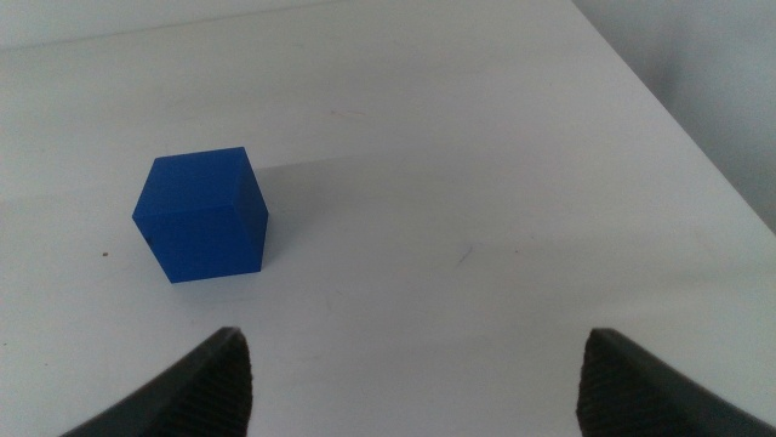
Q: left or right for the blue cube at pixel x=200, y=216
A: Going by the photo, left.
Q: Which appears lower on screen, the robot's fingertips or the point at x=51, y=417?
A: In the frame, the point at x=51, y=417 appears lower than the robot's fingertips.
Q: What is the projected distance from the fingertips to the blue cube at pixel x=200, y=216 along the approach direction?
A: Still 15.8 cm.
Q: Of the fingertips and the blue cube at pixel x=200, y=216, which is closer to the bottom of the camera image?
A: The fingertips are closer to the bottom edge than the blue cube at pixel x=200, y=216.
